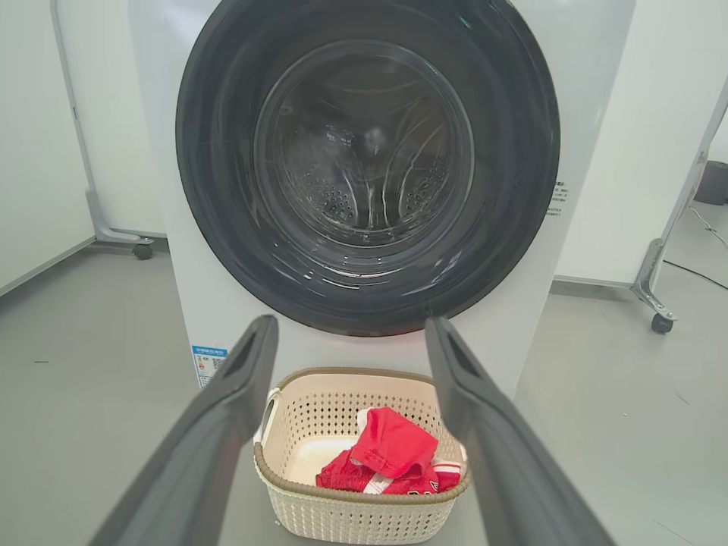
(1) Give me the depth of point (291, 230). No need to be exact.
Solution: 54 centimeters.
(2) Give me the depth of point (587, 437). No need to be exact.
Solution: 63 centimeters.
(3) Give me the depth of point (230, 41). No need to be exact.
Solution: 42 centimeters.
